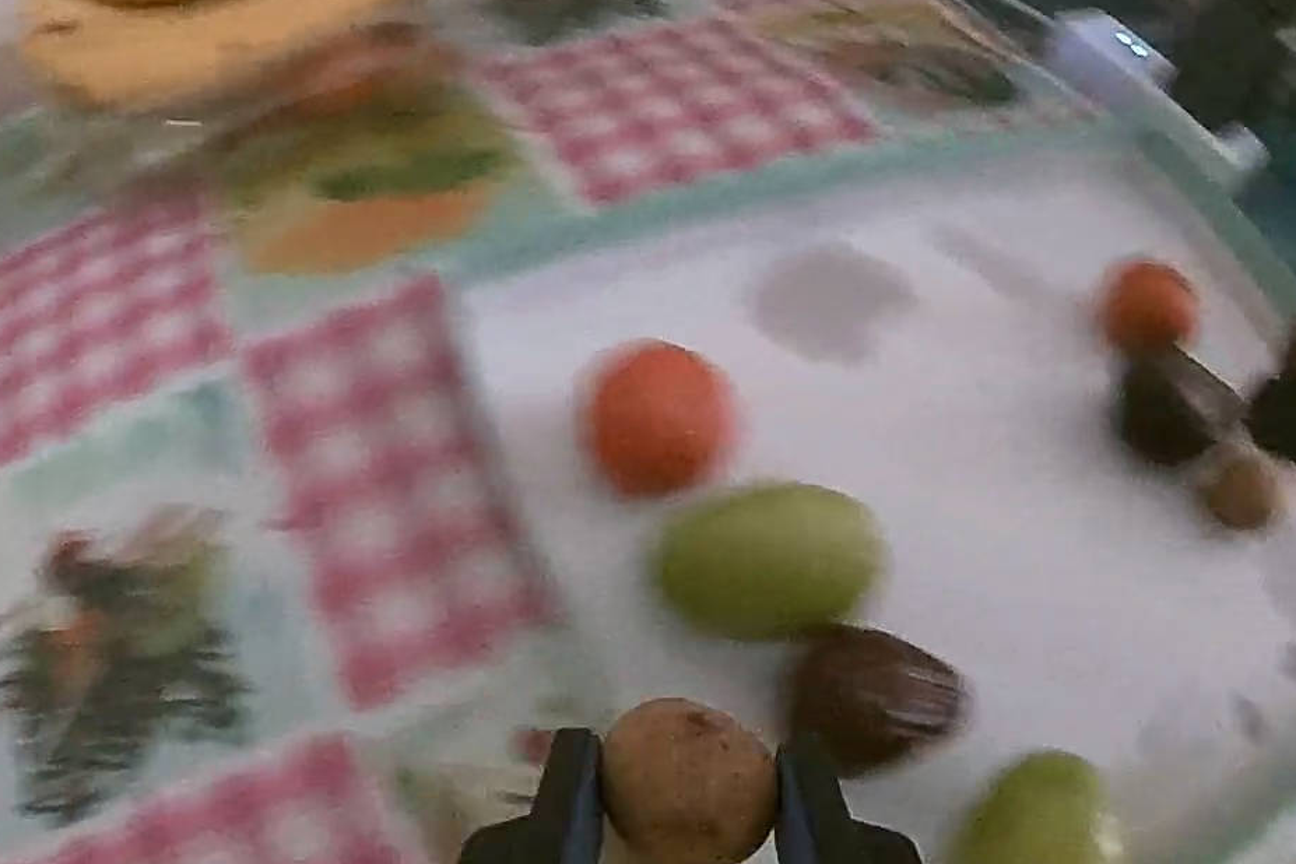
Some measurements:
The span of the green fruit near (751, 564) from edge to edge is three centimetres.
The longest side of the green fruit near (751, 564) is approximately five centimetres.
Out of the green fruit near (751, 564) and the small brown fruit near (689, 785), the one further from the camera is the green fruit.
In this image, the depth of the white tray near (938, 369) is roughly twenty-five centimetres.
